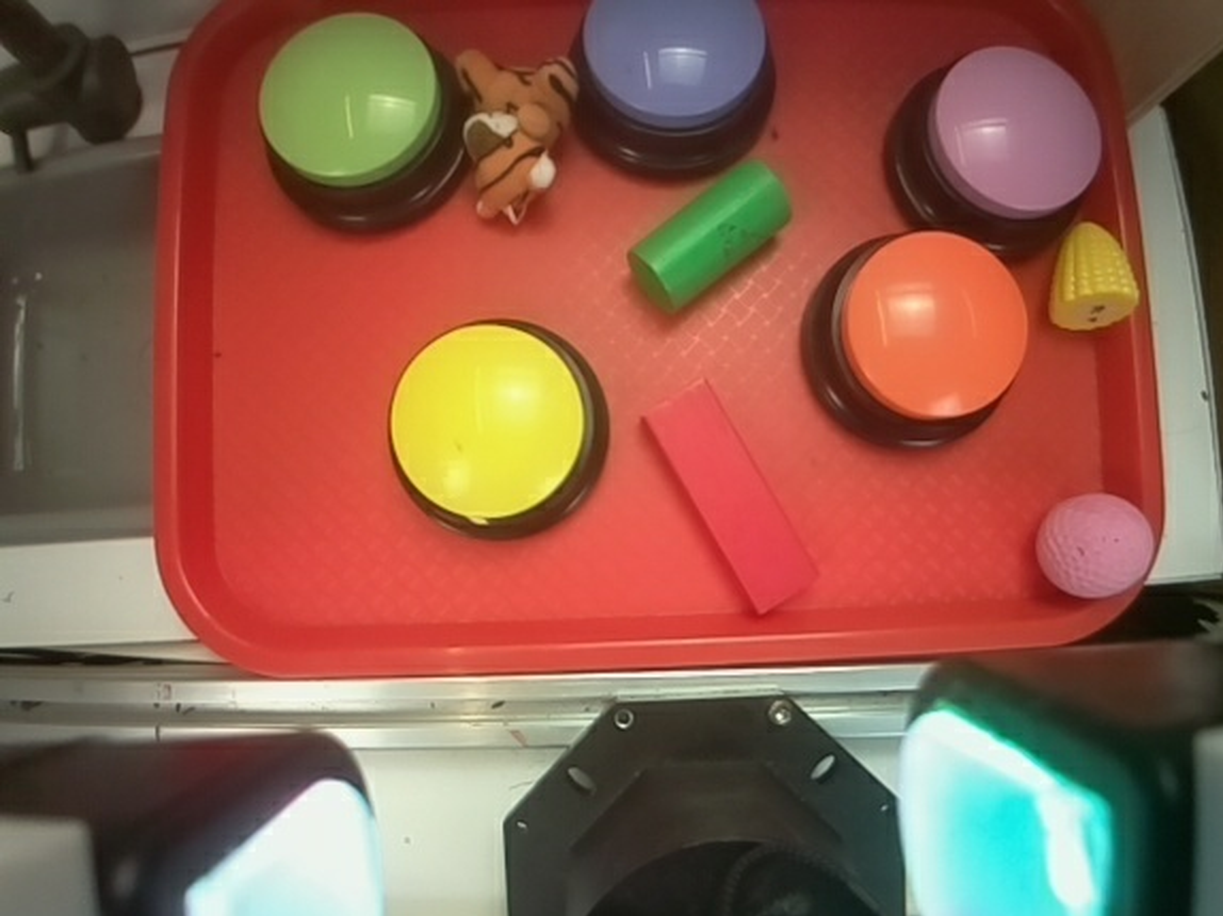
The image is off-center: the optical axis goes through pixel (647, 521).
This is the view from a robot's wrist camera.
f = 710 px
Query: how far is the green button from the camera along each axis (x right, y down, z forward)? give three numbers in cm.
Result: (-11.4, -16.2, 26.1)
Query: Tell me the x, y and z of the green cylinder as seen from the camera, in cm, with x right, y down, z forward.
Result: (2.3, -10.9, 26.6)
